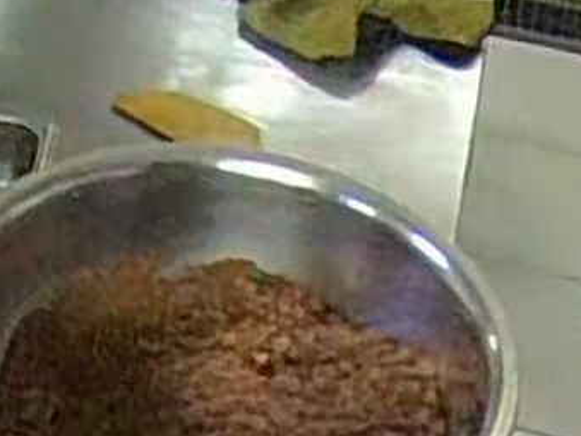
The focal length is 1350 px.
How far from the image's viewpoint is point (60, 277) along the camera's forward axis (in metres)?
0.873

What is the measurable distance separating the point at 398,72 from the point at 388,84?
15 mm

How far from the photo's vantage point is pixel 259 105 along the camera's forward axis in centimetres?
132.7

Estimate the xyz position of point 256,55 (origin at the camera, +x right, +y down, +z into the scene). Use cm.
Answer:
(-3.4, -15.8, 131.5)

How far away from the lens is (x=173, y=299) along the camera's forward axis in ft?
2.927

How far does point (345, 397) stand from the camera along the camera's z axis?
2.759 feet

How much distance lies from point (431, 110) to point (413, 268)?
427 millimetres

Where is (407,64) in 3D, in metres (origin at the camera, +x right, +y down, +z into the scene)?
(0.114, -0.150, 1.327)

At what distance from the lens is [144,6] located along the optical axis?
1.419 metres

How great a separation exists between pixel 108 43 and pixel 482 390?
66.0 cm

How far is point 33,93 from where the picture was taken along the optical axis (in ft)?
5.397

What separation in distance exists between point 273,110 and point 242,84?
0.130 ft

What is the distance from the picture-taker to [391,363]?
0.874m

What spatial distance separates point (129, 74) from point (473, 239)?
168.4 centimetres

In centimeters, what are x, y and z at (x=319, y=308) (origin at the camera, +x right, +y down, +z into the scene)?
(1.9, 6.0, 91.0)

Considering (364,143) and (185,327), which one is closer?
(185,327)

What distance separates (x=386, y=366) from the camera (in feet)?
2.855

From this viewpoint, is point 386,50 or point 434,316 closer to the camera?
point 434,316

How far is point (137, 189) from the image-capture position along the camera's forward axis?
889mm

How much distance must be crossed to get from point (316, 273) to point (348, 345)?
2.44 inches

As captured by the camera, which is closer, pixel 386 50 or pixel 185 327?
pixel 185 327
